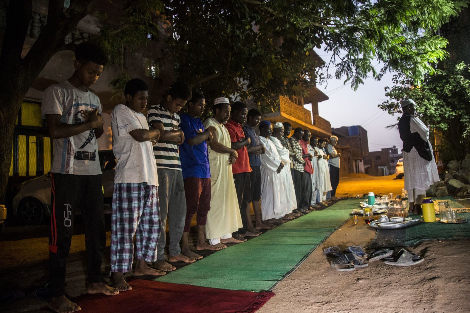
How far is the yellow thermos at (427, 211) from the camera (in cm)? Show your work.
Edges: (427, 198), (430, 222)
Actual size across the view ≈ 33.0 cm
Size in the image = sqrt((430 - 427)^2 + (222 - 198)^2) = 24 px
Focal length ≈ 340 px
Depth = focal length * actual size / size in the image = 340 * 33.0 / 24 = 467.5 cm
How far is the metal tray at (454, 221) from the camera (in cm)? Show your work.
Edges: (437, 221), (466, 220)
Actual size across the view ≈ 37.3 cm
Size in the image = sqrt((466 - 437)^2 + (221 - 220)^2) = 29 px
Depth = focal length * actual size / size in the image = 340 * 37.3 / 29 = 437.3 cm
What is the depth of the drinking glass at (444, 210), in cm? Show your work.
Edges: (443, 200), (445, 220)
Actual size across the view ≈ 27.2 cm
Size in the image = sqrt((445 - 443)^2 + (220 - 200)^2) = 20 px
Depth = focal length * actual size / size in the image = 340 * 27.2 / 20 = 462.4 cm
